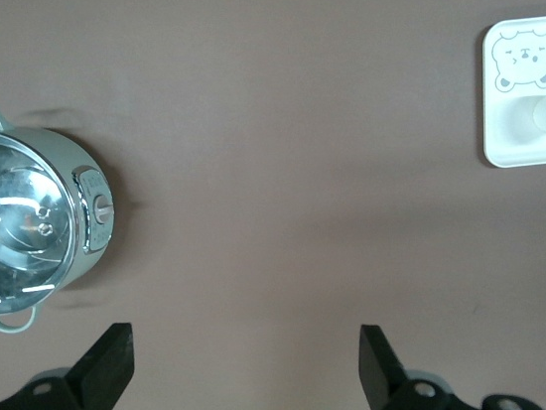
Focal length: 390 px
The spot at (x=310, y=385) is at a depth of 673 millimeters.
The spot at (x=312, y=18) is at a depth of 572 millimeters.
The spot at (x=199, y=244) is at a depth of 627 millimeters.
The spot at (x=78, y=320) is at a depth of 645 millimeters.
The spot at (x=199, y=203) is at a depth of 616 millimeters.
The spot at (x=208, y=238) is at a depth of 626 millimeters.
